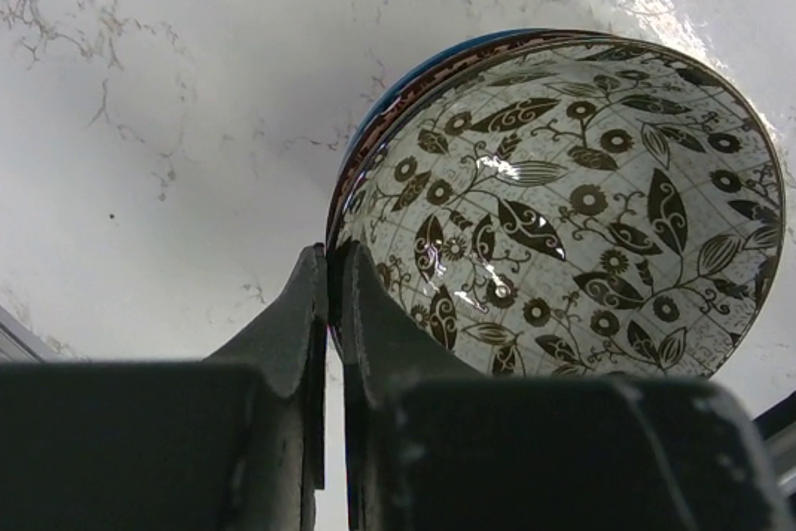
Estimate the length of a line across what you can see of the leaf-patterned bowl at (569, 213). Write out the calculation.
Physical size: about 12.0 cm
Edges: (347, 203), (782, 206)
Size in pixels = sqrt((782 - 347)^2 + (206 - 203)^2) = 435 px
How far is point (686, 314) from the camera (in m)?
0.180
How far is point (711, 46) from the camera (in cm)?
21.5
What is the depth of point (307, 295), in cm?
10.6
